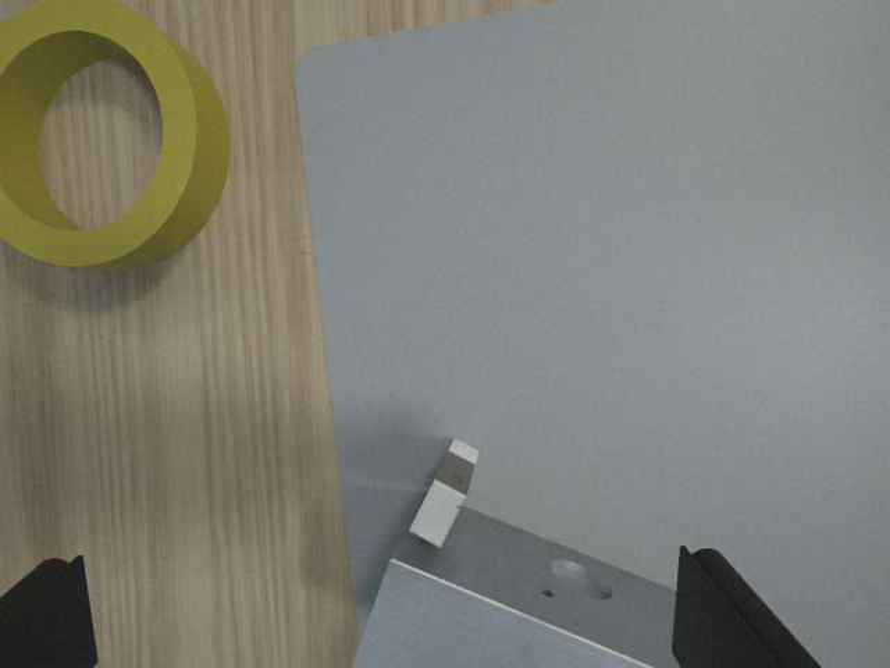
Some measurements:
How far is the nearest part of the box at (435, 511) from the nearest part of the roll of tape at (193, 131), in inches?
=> About 5 inches
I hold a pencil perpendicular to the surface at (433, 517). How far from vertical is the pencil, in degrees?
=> About 0 deg
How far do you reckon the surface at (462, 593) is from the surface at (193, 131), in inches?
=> About 7 inches
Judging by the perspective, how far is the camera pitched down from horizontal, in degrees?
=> About 82 deg
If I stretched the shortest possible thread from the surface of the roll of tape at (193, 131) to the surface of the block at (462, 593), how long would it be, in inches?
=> About 6 inches
